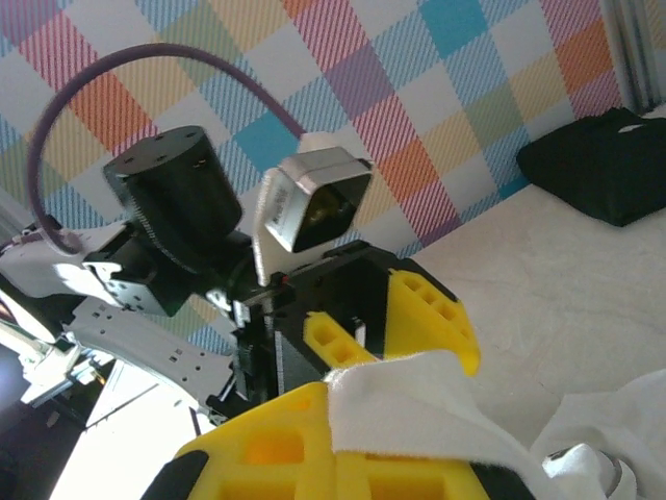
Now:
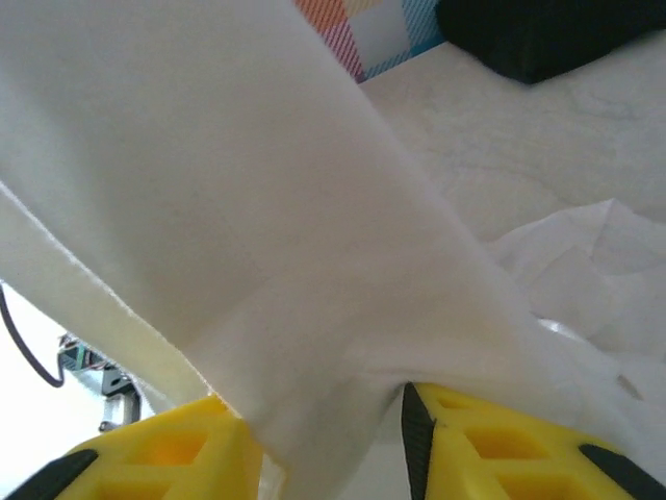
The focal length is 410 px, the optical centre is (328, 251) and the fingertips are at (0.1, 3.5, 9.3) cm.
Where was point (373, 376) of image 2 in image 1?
out of view
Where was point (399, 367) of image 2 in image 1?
out of view
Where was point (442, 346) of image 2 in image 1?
out of view
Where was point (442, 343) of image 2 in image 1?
out of view
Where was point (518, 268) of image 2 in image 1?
[645, 426]
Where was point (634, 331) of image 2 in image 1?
out of view
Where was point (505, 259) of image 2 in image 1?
[629, 415]
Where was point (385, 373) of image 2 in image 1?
out of view
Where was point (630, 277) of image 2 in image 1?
out of view
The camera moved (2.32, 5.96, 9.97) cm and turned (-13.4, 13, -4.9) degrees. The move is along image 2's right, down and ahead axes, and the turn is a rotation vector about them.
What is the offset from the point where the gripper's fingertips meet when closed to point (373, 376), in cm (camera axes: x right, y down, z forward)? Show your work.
In image 1: out of view, so can't triangulate
Estimated depth ≈ 8.9 cm
Right of the camera = (x − centre x) × depth / focal length = (373 − 328) × 8.9 / 410 = 1.0 cm
Down from the camera = (y − centre y) × depth / focal length = (376 − 251) × 8.9 / 410 = 2.7 cm
Offset = (right, down, depth) − fingertips = (1.0, 2.7, 8.9) − (0.1, 3.5, 9.3) = (0.9, -0.8, -0.4) cm
Between the fingers? yes
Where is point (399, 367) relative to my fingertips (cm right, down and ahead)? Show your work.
In image 1: out of view, so can't triangulate
Estimated depth ≈ 8.9 cm
Right of the camera = (x − centre x) × depth / focal length = (399 − 328) × 8.9 / 410 = 1.5 cm
Down from the camera = (y − centre y) × depth / focal length = (367 − 251) × 8.9 / 410 = 2.5 cm
Offset = (right, down, depth) − fingertips = (1.5, 2.5, 8.9) − (0.1, 3.5, 9.3) = (1.4, -1.0, -0.4) cm
Between the fingers? maybe
